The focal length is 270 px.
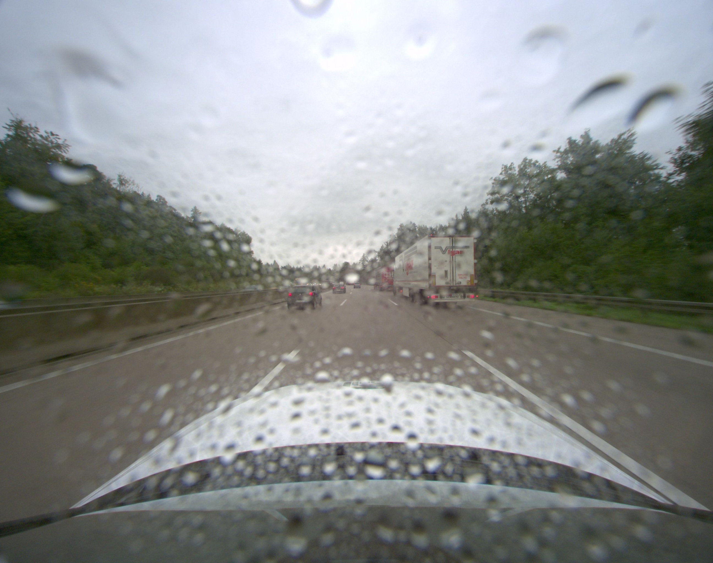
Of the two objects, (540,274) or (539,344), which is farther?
(540,274)

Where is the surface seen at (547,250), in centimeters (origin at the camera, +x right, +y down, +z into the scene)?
(1773, -276, 2544)

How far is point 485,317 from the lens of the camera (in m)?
11.1

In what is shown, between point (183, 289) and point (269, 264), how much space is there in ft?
125

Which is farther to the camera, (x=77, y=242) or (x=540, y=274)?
(x=77, y=242)

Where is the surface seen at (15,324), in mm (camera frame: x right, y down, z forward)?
(-6567, 837, 5068)

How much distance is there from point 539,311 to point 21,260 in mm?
55420

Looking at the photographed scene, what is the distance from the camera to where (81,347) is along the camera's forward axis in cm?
610

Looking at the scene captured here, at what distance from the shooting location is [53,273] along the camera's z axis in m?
33.7

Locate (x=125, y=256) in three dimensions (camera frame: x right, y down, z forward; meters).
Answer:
(-47.28, -4.54, 53.37)

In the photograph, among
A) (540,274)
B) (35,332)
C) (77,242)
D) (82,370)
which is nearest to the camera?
(82,370)

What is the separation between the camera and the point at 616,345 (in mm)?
5953

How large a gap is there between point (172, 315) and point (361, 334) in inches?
265

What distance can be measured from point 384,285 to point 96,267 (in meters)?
44.7

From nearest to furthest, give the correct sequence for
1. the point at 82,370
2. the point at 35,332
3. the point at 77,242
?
1. the point at 82,370
2. the point at 35,332
3. the point at 77,242

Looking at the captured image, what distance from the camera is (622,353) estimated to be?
533 centimetres

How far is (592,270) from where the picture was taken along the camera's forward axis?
640 inches

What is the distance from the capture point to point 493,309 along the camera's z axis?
43.3ft

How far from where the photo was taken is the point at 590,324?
28.9 feet

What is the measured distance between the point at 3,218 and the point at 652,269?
6162cm

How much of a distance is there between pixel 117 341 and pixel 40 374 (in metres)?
2.36

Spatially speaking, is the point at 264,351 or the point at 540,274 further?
the point at 540,274

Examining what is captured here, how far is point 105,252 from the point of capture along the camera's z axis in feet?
165
